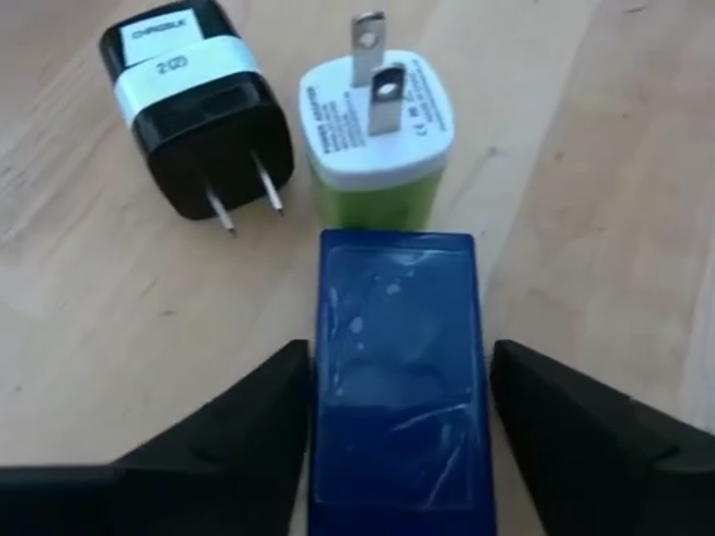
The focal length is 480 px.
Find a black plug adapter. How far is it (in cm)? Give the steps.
Position in the image: (197, 103)
Edge pixels: (137, 146), (266, 82)
Apparent span = sqrt((266 - 137)^2 + (146 - 82)^2) = 144 px
Physical span: about 2.8 cm
Distance from the camera = focal length * physical span / apparent span = 480 * 2.8 / 144 = 9.3 cm
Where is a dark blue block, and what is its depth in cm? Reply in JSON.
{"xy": [395, 371], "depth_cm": 8.8}
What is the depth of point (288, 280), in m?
0.103
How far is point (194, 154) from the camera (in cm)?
9.4
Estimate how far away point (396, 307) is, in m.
0.091
